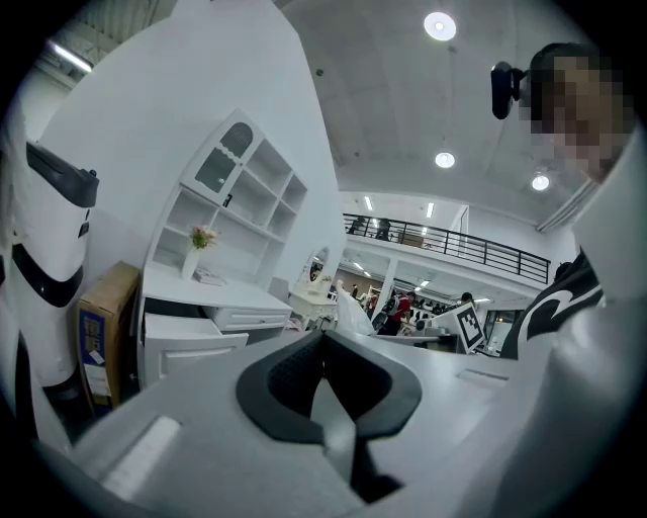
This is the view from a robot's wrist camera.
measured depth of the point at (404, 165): 4.54 m
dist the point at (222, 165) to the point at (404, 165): 5.74 m
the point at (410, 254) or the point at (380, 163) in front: The point at (410, 254)
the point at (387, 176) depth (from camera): 5.04 m
